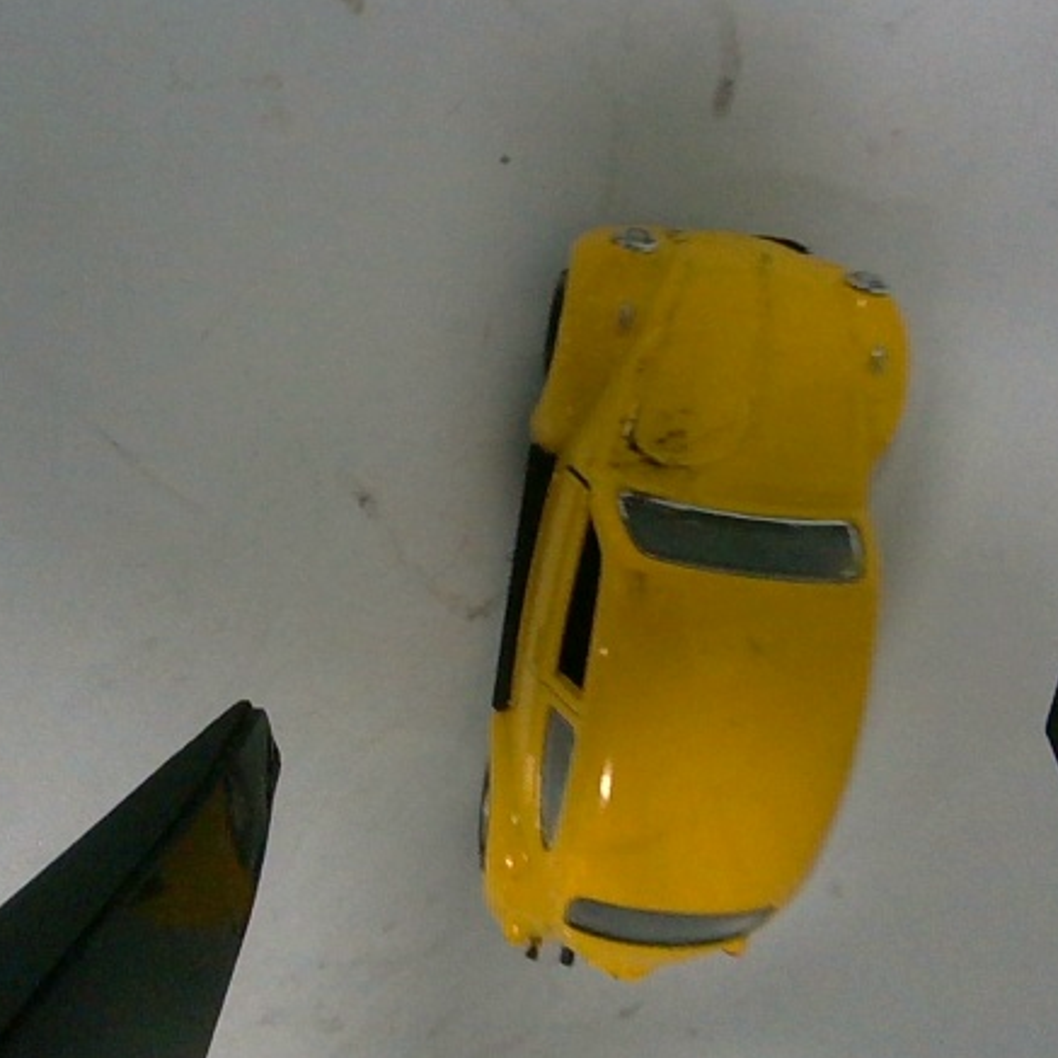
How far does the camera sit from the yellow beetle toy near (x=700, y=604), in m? 0.102 meters.
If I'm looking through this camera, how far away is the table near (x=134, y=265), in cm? 12.9 centimeters.
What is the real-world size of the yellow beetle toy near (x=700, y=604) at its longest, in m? 0.092 meters.
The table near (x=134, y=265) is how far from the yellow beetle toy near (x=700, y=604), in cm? 8.7 centimeters.
